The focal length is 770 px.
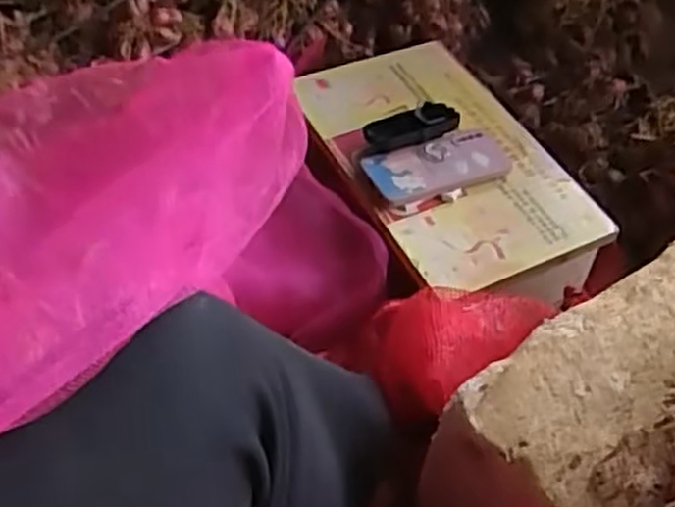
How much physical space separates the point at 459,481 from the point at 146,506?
0.290m

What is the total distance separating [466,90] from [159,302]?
0.721 m

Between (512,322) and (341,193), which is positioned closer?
(512,322)

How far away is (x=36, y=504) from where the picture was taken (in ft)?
1.086

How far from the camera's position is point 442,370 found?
2.125ft

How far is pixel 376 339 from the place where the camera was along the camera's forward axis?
2.582ft

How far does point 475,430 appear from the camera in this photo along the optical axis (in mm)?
553

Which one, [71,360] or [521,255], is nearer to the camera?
[71,360]

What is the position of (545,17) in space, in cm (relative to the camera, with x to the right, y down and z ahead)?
(34.7, -39.0, 130.3)

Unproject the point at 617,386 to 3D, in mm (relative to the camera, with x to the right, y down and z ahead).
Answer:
(210, 100, 560)

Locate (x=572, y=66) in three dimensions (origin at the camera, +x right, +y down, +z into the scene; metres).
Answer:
(0.362, -0.286, 1.200)

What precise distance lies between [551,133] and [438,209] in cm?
31.7

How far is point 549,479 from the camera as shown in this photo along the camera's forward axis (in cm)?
51.6

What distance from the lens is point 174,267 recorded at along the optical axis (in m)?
0.382

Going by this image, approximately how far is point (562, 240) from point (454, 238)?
11.7 centimetres

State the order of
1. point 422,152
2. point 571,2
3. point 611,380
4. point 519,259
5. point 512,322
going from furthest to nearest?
point 571,2 > point 422,152 > point 519,259 > point 512,322 > point 611,380

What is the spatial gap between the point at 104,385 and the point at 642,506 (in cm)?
36.0

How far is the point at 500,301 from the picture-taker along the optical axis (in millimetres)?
727

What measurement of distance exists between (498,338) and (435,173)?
0.244m

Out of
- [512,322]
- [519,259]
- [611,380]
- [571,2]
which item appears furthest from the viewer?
[571,2]

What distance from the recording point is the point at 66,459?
34.1 centimetres

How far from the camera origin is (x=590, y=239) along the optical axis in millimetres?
833
